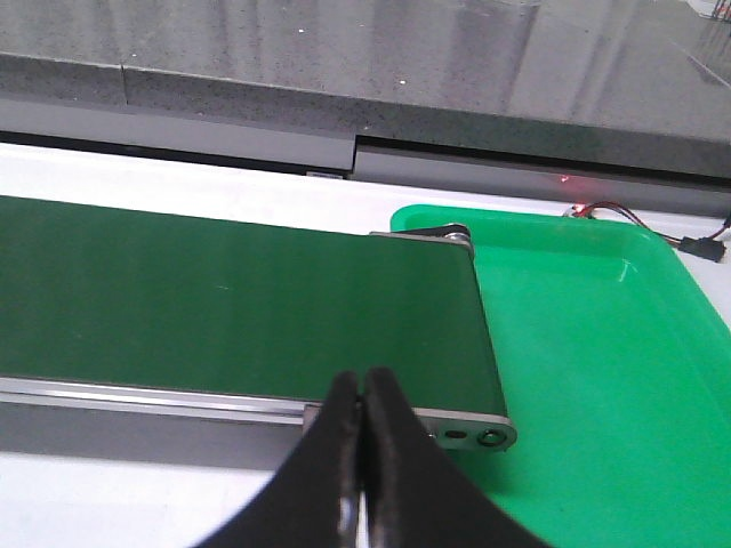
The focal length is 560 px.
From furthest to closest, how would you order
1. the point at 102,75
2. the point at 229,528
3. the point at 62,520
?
the point at 102,75 → the point at 62,520 → the point at 229,528

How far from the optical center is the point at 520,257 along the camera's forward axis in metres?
0.527

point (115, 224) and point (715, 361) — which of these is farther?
point (715, 361)

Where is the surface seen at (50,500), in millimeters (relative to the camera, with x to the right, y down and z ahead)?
(-167, 129, 306)

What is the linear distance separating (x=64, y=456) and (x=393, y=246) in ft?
0.796

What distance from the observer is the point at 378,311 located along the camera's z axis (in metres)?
0.353

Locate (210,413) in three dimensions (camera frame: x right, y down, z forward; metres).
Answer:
(-0.079, 0.080, 0.296)

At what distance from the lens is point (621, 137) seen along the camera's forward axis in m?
0.558

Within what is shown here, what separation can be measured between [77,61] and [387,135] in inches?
11.49

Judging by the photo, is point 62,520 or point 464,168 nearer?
point 62,520

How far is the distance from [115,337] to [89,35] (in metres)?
0.386

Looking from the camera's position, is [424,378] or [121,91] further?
[121,91]

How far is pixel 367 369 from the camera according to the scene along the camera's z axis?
1.036 feet

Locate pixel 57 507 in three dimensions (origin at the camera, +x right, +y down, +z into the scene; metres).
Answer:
(-0.163, 0.132, 0.303)

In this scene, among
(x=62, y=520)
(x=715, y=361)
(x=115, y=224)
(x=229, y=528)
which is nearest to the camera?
(x=229, y=528)

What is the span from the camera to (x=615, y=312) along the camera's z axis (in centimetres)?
48.3

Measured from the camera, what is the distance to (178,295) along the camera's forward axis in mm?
341

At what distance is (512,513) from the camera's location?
33.2cm

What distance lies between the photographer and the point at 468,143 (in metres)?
0.564

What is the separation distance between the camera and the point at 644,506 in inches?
13.57

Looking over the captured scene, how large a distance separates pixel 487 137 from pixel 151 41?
350 millimetres

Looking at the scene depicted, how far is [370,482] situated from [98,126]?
0.561 meters

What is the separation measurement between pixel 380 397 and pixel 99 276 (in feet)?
0.970
